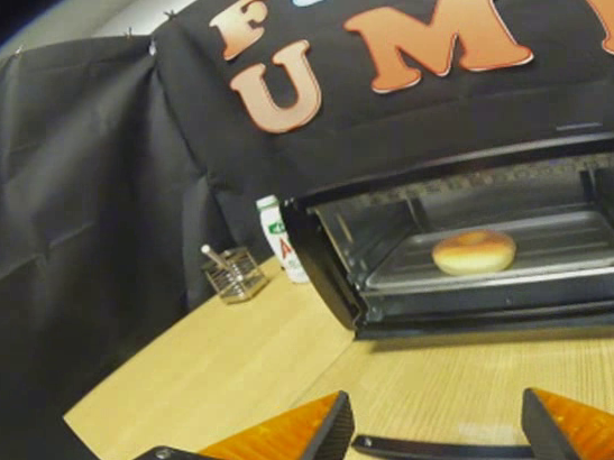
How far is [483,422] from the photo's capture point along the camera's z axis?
0.204 metres

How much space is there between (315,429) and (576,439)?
0.285ft

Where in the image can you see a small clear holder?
(232, 275)

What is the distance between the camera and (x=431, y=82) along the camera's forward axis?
725 mm

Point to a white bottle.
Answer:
[280,239]

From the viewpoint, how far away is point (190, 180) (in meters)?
1.236

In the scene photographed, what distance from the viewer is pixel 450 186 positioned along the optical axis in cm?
27.1

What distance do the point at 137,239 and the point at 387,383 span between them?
99.9cm

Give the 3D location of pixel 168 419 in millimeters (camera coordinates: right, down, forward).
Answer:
(-196, 249, 379)

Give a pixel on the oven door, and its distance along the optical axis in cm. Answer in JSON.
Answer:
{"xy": [451, 379], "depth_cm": 26.8}

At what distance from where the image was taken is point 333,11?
2.545ft

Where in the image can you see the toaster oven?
[519, 228]

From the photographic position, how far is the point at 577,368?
20.5 cm

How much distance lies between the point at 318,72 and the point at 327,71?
1.07 inches

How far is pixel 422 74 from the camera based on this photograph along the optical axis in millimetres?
729

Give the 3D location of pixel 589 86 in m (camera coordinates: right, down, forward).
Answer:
(0.522, -0.363, 0.524)

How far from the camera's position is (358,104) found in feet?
2.794

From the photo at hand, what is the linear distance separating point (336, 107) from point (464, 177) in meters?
0.703

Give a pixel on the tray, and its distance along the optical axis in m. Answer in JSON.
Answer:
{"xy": [569, 245], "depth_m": 0.270}

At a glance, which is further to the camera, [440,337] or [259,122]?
[259,122]

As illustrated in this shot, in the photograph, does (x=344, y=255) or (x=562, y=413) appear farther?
(x=344, y=255)

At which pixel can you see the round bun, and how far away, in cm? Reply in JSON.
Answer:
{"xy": [474, 251], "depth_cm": 30.6}

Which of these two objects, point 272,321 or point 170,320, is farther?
point 170,320
